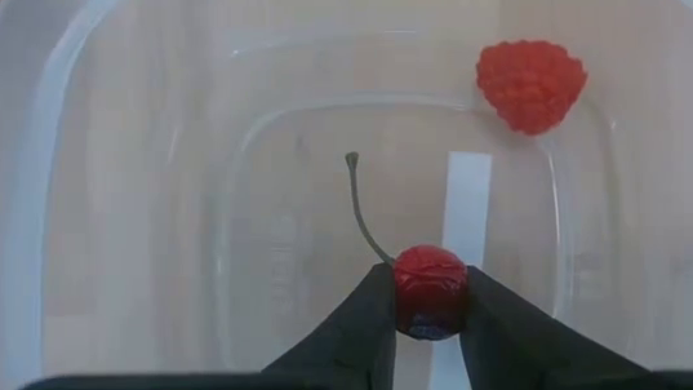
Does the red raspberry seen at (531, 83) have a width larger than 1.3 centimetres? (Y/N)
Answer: Y
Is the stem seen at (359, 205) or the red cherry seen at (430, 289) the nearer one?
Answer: the red cherry
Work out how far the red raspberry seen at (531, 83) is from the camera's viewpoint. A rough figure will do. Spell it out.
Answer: ten centimetres
